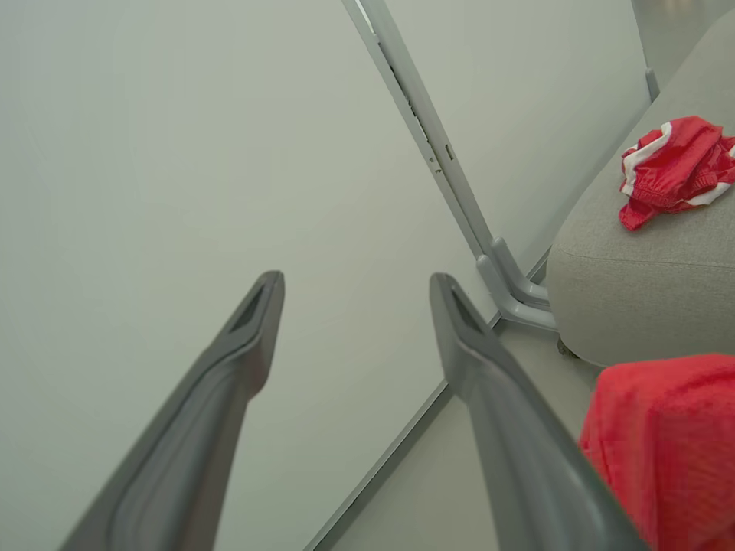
[request] Estimate the camera's range to the seat at (x=682, y=268).
[reply] 489 mm.
[request] Is the spot at pixel (x=331, y=127) in front of the spot at pixel (x=408, y=287), as seen from the camera? Yes or no?
[reply] Yes.
[request] Judge whether the spot at pixel (x=599, y=83) lies more than 3000 mm away from the camera. Yes or no?
[reply] No.
[request] What's the 3D distance the seat at (x=682, y=268) to the spot at pixel (x=599, y=83)?
[reply] 878 mm.
